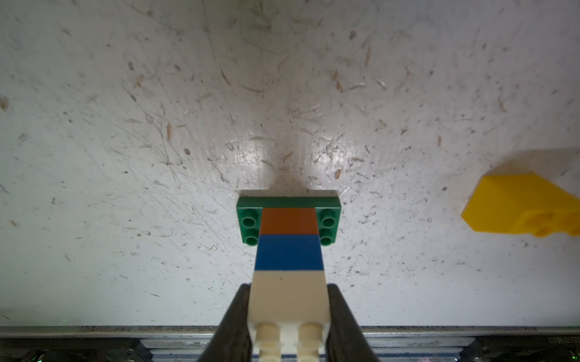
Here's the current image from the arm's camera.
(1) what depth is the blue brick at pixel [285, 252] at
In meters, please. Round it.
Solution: roughly 0.09 meters
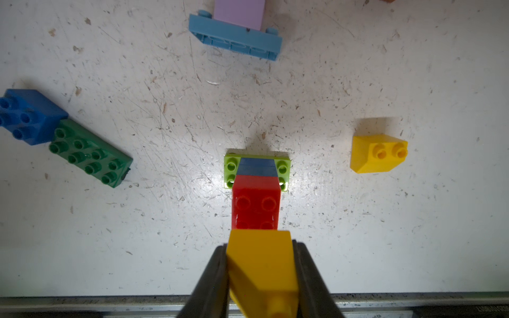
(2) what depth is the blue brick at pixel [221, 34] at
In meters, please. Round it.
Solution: roughly 0.12 meters
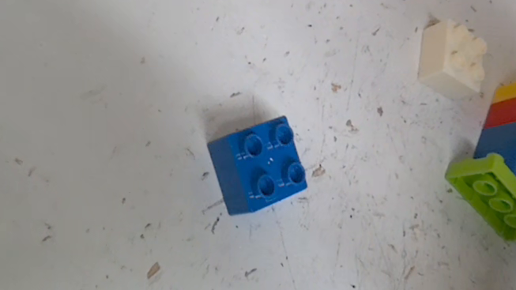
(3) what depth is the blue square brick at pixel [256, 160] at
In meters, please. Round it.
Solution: roughly 0.22 meters
